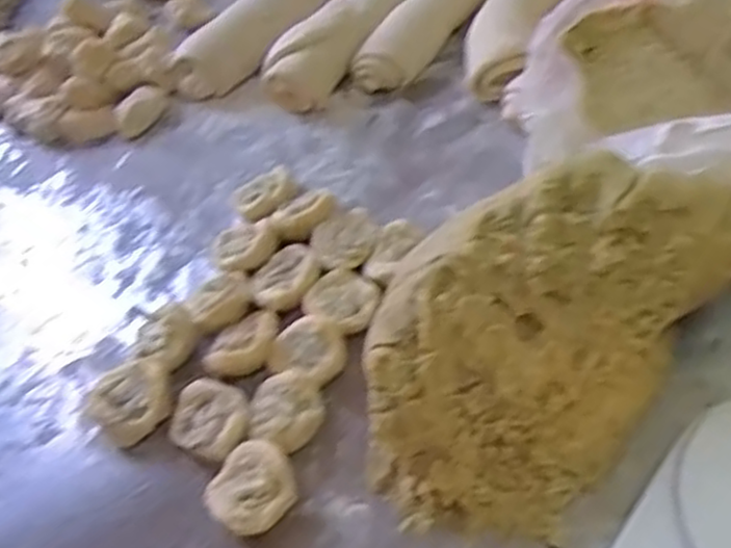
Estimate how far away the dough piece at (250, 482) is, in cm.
47.1
